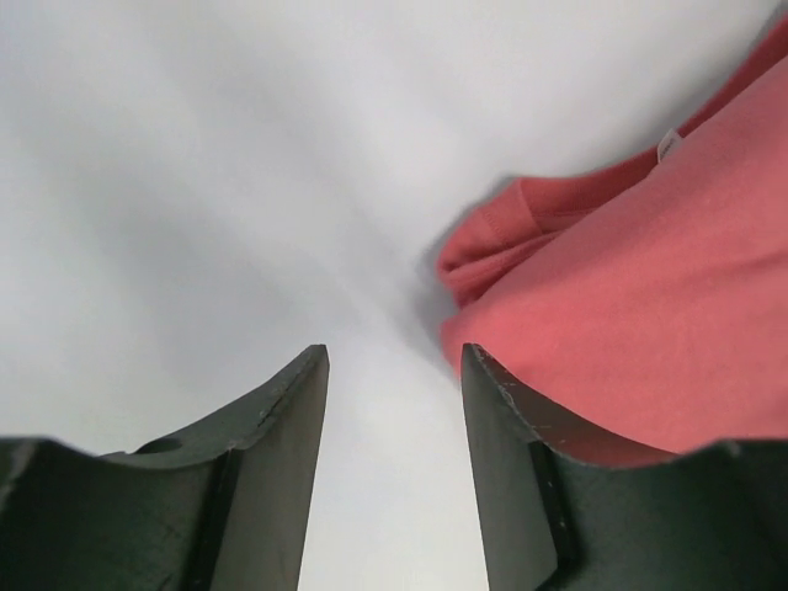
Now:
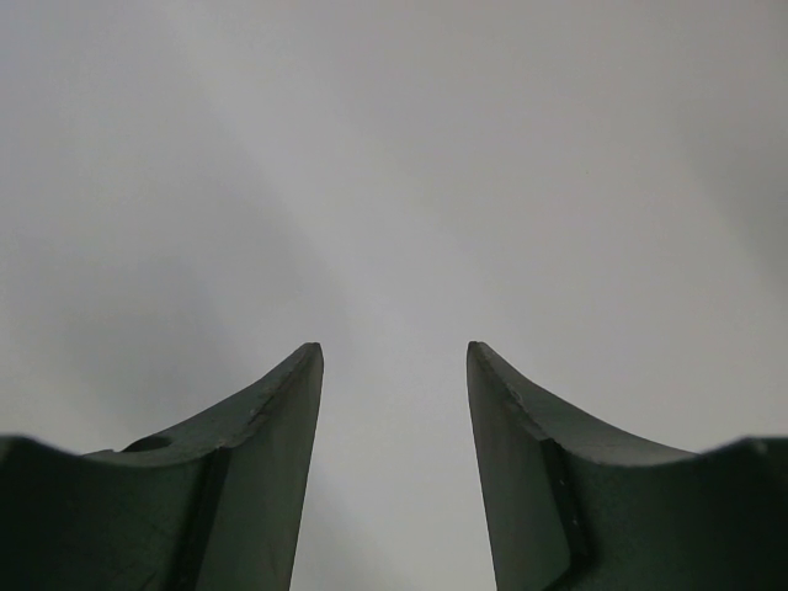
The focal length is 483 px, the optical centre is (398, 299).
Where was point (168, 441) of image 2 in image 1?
on the gripper
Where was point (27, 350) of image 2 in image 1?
out of view
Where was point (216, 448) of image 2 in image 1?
on the gripper
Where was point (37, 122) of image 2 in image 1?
out of view
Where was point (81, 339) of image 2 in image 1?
out of view
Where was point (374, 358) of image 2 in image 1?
out of view
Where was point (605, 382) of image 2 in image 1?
out of view
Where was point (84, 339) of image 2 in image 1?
out of view
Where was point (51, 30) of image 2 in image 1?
out of view
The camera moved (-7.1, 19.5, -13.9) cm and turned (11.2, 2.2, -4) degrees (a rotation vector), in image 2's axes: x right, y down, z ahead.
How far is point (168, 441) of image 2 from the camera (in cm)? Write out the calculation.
Match in image 1: it moves with the camera, so can't triangulate
Depth ≈ 7.6 cm
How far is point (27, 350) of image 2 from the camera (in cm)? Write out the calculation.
Match in image 1: out of view, so can't triangulate
Depth ≈ 31.7 cm
